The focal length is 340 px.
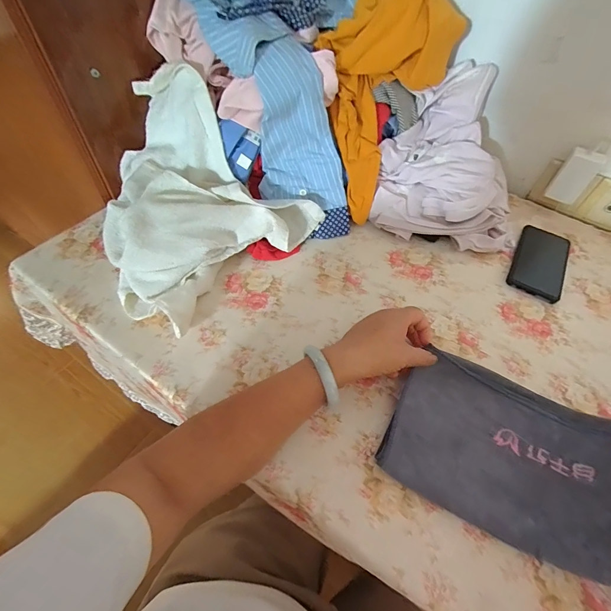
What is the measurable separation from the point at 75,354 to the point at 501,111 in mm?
1355

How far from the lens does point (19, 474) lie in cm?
112.6

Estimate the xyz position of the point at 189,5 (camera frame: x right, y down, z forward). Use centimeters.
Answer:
(-16.4, -42.4, 47.5)

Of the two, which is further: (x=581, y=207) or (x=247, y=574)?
(x=581, y=207)

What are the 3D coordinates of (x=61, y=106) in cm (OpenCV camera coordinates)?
(-34.8, -28.4, 47.9)

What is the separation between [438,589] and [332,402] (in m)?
0.195

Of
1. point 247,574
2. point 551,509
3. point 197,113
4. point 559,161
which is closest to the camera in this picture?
point 551,509

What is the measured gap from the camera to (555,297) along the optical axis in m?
0.515

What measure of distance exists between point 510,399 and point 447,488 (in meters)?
0.143

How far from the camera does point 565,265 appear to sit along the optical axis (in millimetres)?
554

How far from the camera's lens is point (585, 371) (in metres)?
0.455

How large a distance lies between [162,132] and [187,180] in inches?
4.08

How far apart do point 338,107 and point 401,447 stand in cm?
49.3

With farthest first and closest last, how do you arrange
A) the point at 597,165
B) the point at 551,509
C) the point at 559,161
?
the point at 559,161 > the point at 597,165 > the point at 551,509

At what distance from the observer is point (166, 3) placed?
1.577 ft

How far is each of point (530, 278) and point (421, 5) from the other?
0.436 metres

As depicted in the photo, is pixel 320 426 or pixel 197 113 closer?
pixel 320 426

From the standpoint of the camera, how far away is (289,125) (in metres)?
0.495

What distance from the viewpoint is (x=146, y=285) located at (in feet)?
1.536

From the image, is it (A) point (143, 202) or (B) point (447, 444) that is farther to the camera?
(A) point (143, 202)

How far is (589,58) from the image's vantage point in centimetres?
54.4

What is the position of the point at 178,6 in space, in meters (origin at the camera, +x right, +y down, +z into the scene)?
(-0.183, -0.432, 0.484)

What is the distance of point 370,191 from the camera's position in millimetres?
562
